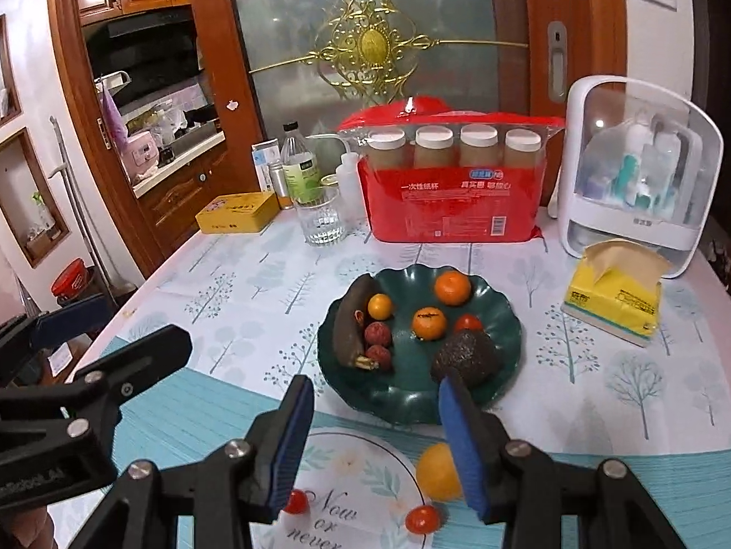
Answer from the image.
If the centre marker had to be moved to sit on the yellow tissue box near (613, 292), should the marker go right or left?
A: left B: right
B
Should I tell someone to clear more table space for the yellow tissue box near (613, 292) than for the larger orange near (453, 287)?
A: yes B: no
A
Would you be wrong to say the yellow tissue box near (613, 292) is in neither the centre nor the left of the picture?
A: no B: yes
A
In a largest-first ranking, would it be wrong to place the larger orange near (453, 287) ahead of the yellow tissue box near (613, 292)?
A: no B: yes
B
